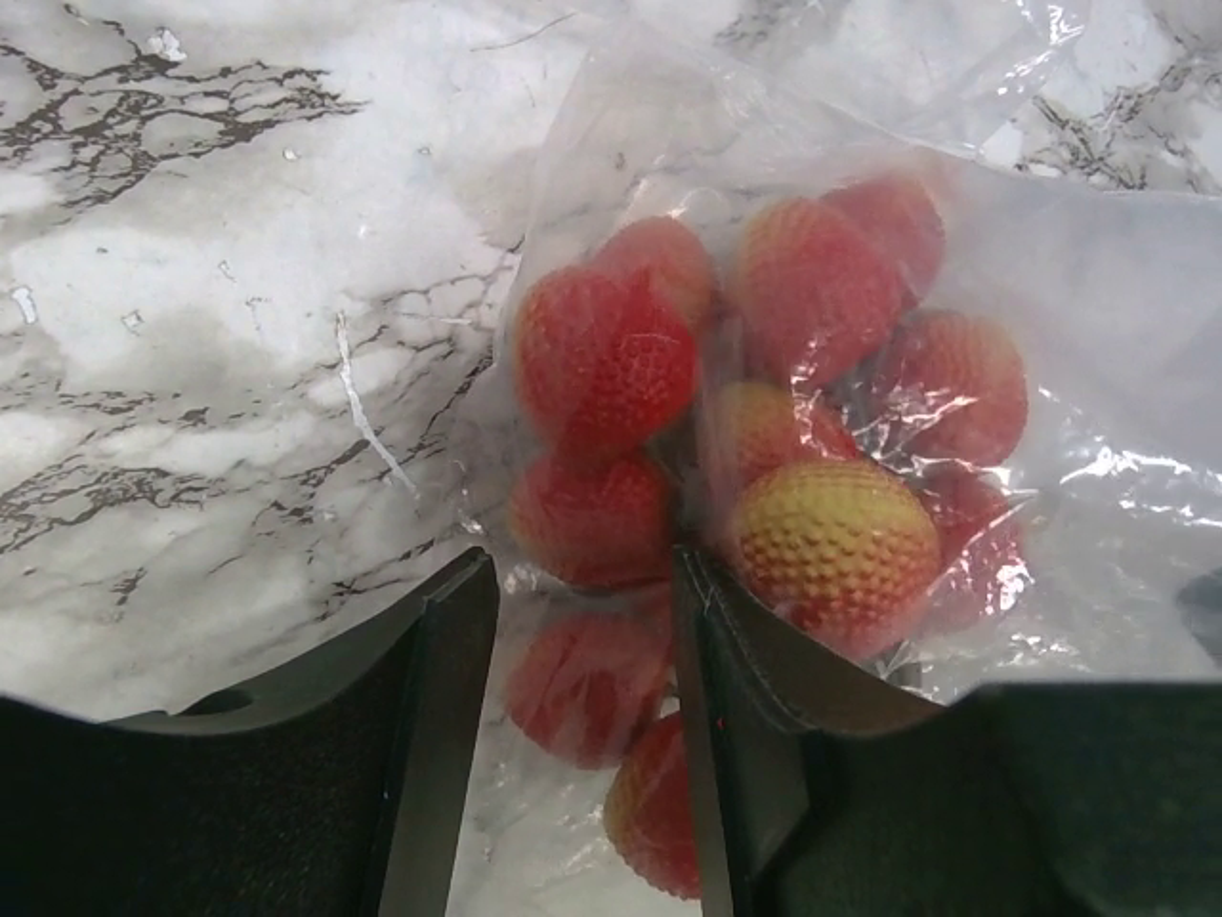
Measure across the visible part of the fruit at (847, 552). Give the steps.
Physical size ≈ 3.6 cm
Edges: (749, 489), (924, 602)
Apparent size = √((924 − 749)² + (602 − 489)²) = 208 px
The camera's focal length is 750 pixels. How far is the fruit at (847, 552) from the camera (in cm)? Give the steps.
Distance from the camera = focal length × physical size / apparent size = 750 × 3.6 / 208 = 13.0 cm
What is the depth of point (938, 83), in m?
0.259
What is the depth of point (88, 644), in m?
0.144
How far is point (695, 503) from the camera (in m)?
0.151
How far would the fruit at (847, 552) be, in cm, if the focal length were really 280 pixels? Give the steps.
Distance from the camera = focal length × physical size / apparent size = 280 × 3.6 / 208 = 4.8 cm
